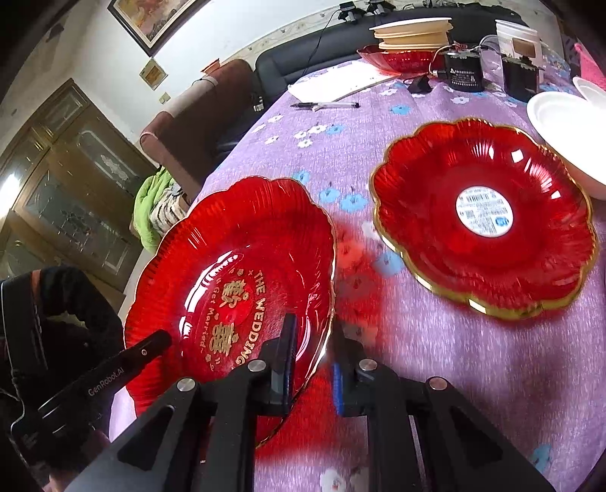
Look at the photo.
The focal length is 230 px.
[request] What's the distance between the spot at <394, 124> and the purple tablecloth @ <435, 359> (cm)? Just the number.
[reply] 22.7
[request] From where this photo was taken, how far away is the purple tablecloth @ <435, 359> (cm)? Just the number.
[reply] 9.8
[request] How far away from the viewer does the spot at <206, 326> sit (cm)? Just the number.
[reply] 16.9
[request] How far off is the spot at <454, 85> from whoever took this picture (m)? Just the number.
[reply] 0.200
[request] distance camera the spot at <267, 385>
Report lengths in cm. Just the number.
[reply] 7.3
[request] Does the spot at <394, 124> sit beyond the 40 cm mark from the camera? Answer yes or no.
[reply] no
